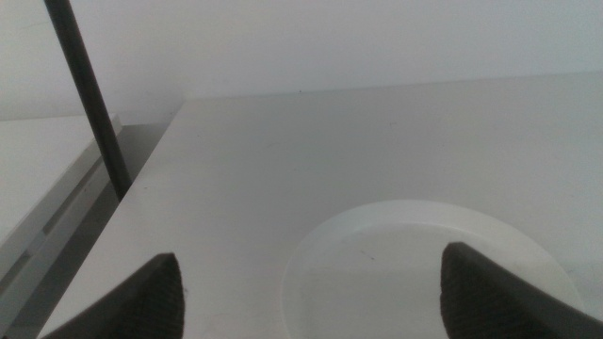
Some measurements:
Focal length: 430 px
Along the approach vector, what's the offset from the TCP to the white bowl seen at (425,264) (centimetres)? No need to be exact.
17 centimetres.
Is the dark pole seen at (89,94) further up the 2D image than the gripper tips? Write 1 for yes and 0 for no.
1.
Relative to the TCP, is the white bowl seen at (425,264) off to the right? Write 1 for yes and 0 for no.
1
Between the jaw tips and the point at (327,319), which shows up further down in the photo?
The point at (327,319).
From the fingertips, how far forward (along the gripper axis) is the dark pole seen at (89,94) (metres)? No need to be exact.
0.29 metres.
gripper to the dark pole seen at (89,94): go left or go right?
Left.
